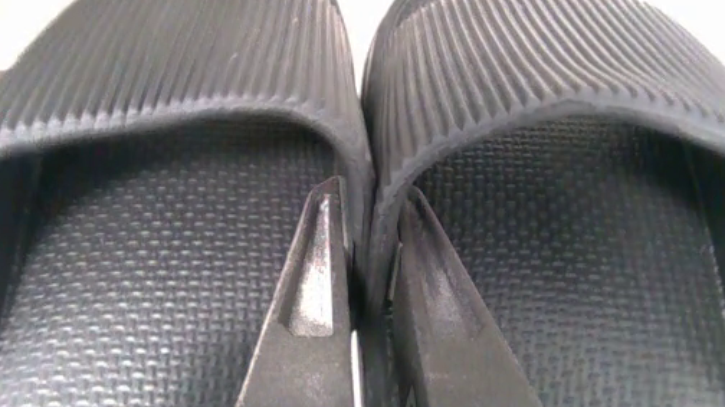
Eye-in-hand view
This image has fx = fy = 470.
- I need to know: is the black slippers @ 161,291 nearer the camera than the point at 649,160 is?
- yes
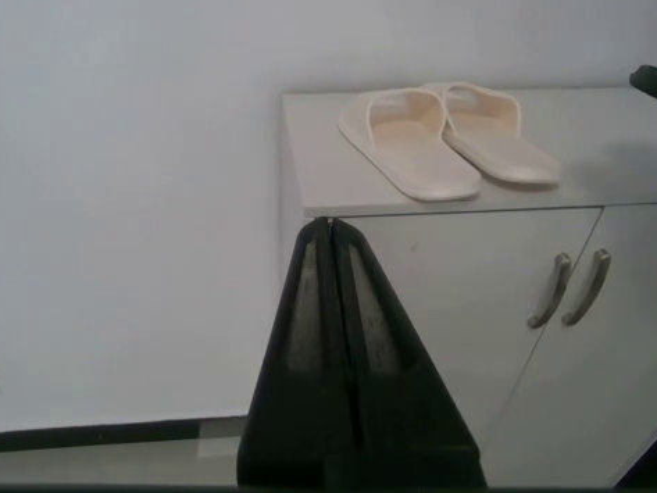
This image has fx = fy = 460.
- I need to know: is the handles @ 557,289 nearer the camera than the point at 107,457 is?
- yes
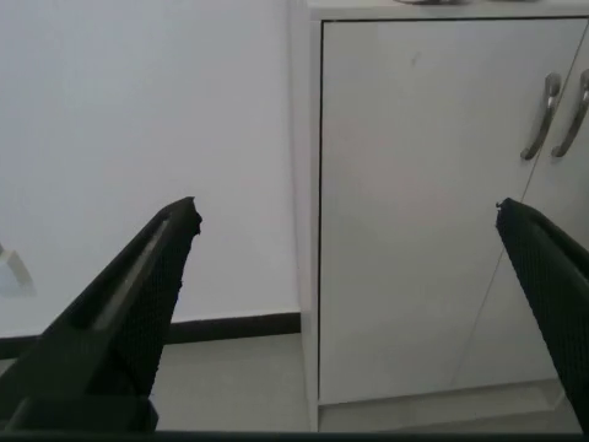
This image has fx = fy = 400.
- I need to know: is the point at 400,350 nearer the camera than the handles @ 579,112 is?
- no
